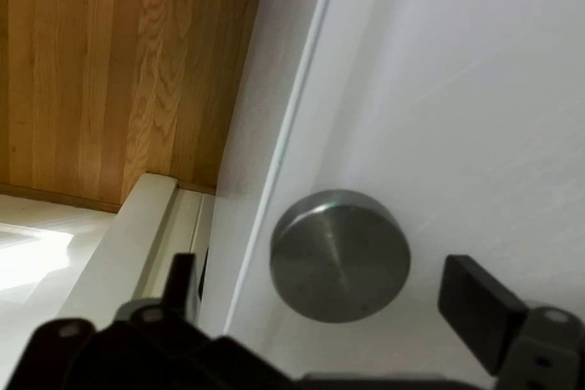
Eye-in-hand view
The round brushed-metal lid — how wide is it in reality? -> approx. 4.5cm
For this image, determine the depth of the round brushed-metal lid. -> approx. 15.0cm
